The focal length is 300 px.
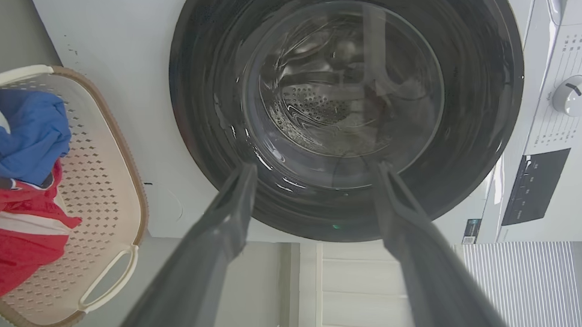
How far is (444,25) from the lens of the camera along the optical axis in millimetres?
343

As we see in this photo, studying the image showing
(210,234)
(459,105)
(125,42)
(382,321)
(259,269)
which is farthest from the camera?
(382,321)

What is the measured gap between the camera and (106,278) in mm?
466

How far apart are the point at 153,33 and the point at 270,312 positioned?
1.509 metres

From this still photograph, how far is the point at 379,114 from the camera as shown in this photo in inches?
18.99

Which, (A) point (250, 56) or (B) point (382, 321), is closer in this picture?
(A) point (250, 56)

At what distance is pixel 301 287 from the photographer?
6.756 ft

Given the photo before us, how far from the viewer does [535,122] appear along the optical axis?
41.1 cm

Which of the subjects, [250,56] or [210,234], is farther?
[250,56]

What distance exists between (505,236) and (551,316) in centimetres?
143.8

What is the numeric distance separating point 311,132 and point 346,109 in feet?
0.259

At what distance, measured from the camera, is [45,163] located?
0.362 m

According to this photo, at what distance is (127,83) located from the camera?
497 mm

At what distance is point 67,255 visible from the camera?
1.605 ft

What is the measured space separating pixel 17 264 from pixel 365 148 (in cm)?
53.8

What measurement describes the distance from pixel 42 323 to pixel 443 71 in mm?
601

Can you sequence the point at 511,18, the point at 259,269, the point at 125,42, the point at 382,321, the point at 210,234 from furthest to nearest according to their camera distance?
the point at 382,321 > the point at 259,269 > the point at 125,42 > the point at 511,18 > the point at 210,234

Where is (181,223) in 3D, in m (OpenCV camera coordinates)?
(-0.238, 0.131, 0.669)

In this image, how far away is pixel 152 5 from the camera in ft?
1.380

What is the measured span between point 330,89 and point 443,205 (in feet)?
0.873

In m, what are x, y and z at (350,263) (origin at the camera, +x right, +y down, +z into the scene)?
(0.398, 0.679, 1.990)

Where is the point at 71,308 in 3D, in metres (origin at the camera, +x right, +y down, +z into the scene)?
(-0.288, 0.190, 0.405)
